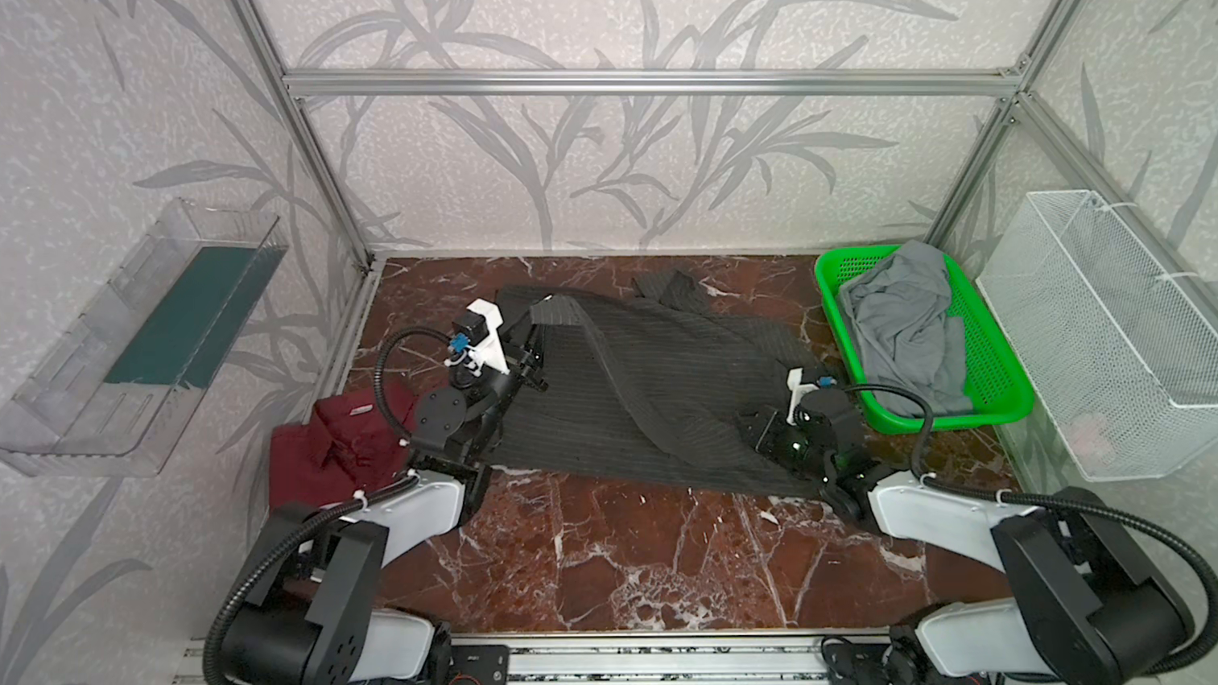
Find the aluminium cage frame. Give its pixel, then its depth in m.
(295, 88), 0.965 m
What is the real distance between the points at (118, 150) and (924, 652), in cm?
106.4
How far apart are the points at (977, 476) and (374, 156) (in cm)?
117.5
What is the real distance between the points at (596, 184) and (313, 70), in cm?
51.3
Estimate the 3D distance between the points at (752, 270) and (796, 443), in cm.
50.9
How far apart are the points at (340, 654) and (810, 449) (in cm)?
54.2
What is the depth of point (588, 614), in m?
0.807
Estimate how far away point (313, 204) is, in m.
1.110
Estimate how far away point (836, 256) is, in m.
1.119
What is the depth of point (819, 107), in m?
1.041
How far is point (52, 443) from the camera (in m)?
0.602
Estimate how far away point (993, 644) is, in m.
0.549
